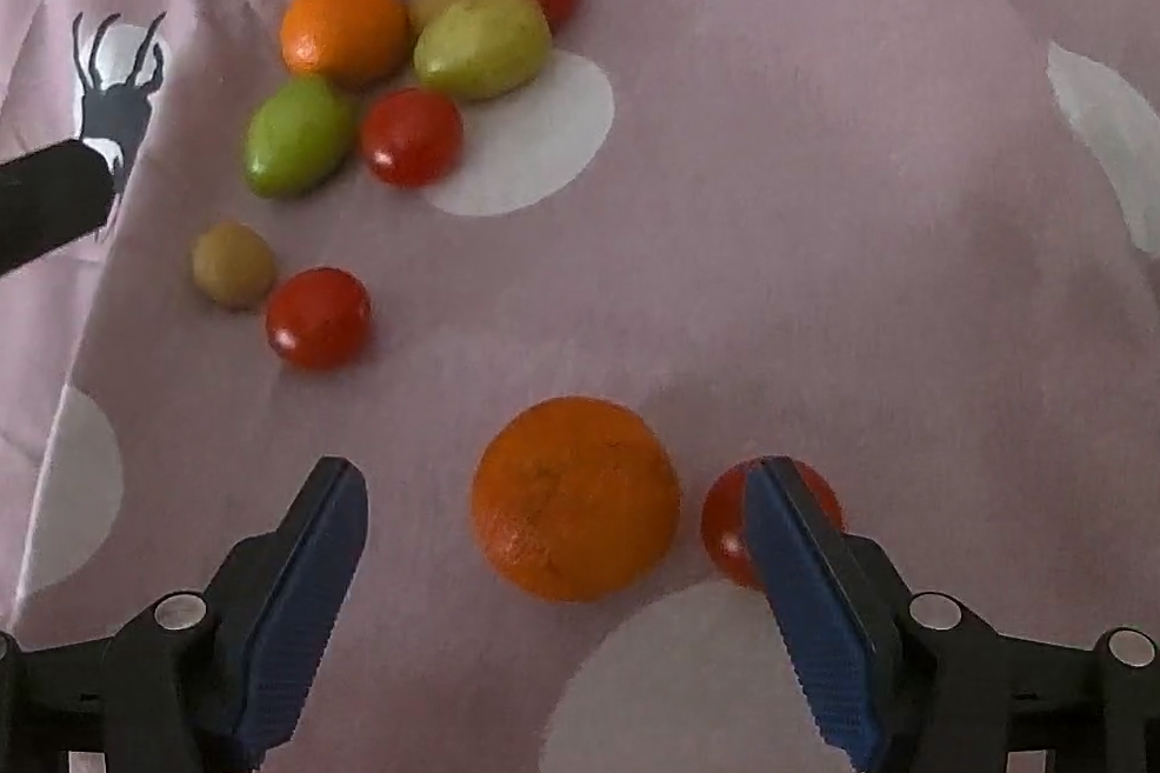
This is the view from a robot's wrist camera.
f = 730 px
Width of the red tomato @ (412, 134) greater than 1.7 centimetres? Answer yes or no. yes
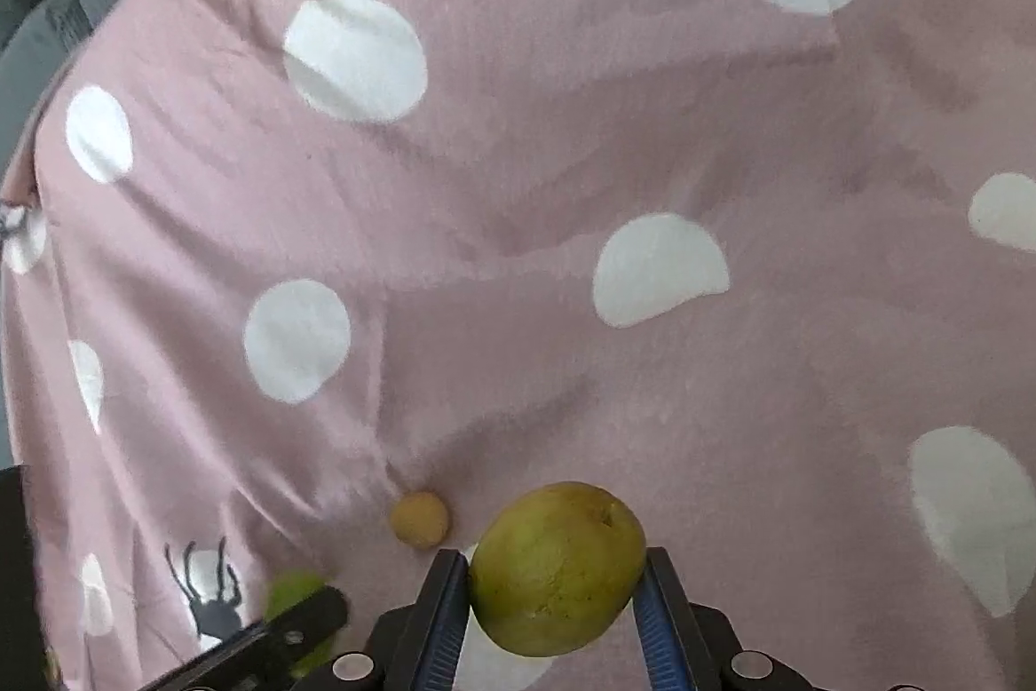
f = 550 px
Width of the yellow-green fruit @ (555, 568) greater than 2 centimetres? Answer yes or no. yes
